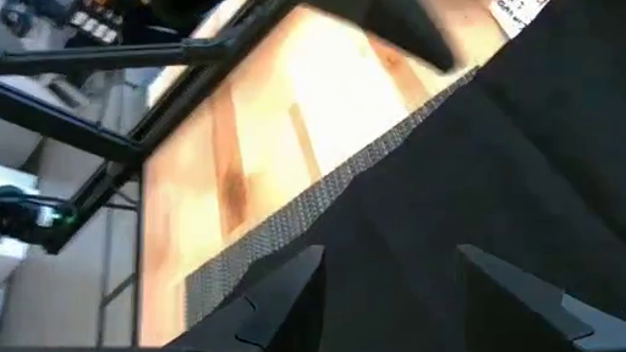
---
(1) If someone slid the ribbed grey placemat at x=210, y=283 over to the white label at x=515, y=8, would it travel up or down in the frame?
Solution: Up
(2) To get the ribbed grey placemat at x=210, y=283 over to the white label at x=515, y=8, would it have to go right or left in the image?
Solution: Right
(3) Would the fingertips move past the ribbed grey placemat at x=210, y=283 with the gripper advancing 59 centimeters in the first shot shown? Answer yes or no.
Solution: Yes
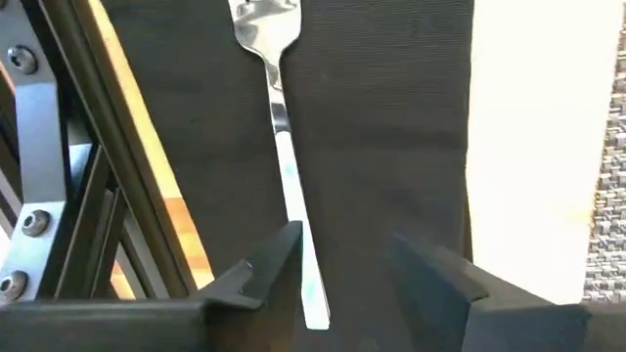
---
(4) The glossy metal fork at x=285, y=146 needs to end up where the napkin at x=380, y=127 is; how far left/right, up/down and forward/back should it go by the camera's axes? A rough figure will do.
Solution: 4 centimeters to the right; 1 centimeter up; 1 centimeter back
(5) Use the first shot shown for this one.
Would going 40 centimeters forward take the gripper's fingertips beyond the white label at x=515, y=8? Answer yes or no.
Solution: Yes
